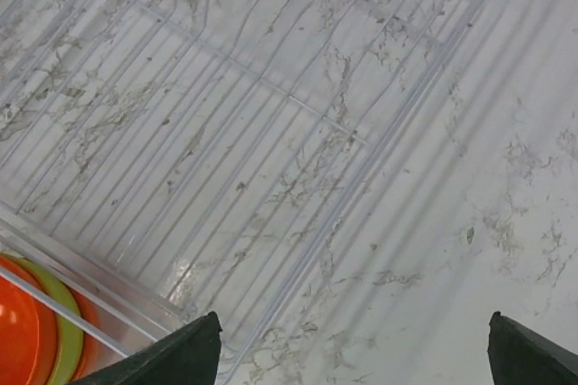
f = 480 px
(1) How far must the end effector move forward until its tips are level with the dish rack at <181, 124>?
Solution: Around 265mm to go.
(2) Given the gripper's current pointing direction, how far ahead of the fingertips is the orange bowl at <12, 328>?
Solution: It's 77mm.
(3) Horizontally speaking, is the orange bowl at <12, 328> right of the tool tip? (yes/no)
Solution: No.
